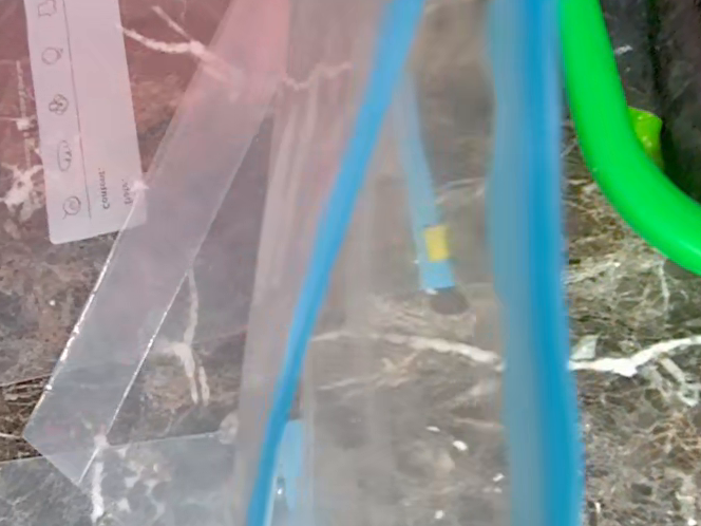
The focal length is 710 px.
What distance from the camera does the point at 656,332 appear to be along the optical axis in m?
0.325

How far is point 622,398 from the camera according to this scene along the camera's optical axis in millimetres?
319

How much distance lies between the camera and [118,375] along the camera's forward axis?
1.084 ft

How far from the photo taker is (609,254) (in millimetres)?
332

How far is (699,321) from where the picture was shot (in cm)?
32.5

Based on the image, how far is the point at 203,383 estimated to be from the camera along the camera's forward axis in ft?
1.075

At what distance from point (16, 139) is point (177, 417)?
6.50 inches

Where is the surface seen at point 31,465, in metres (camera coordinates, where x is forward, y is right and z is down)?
(0.323, -0.158, 0.093)

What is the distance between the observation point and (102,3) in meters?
0.372

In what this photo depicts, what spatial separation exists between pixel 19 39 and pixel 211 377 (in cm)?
20.5

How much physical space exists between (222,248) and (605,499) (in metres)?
0.197

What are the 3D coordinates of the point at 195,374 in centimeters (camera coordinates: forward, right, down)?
(32.9, -7.5, 5.0)

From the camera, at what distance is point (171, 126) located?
0.356 meters

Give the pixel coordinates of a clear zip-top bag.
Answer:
(429,357)
